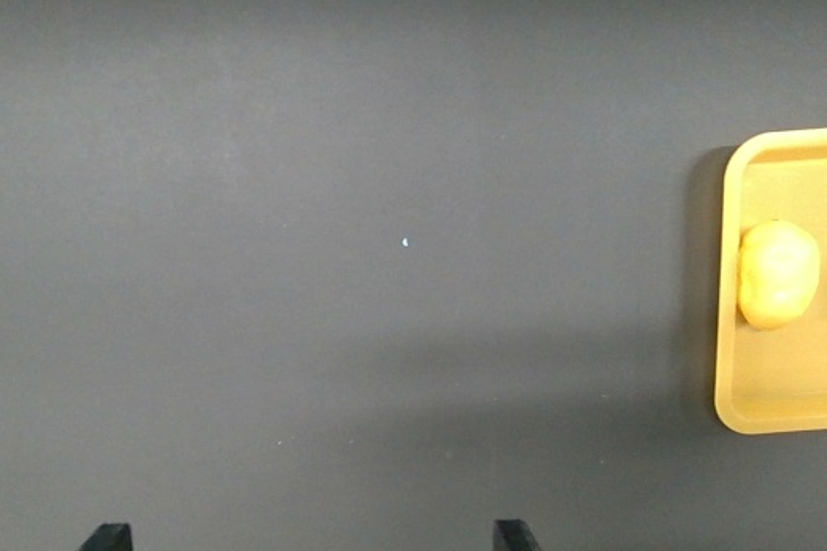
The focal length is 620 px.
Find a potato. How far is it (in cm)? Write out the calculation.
Position in the image: (776, 272)
Edges: (776, 327), (782, 221)
Span in pixels = sqrt((782 - 776)^2 + (327 - 221)^2) = 106 px
Actual span ≈ 9.0 cm
Distance from the camera = focal length * actual span / span in pixels = 620 * 9.0 / 106 = 52.6 cm
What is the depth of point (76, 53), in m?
0.513
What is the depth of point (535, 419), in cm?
58.0
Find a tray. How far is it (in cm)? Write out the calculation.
Position in the image: (778, 412)
Edges: (785, 132), (785, 431)
Span in pixels = 431 - 132 = 299 px
Actual span ≈ 26.7 cm
Distance from the camera = focal length * actual span / span in pixels = 620 * 26.7 / 299 = 55.4 cm
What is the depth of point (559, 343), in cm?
56.5
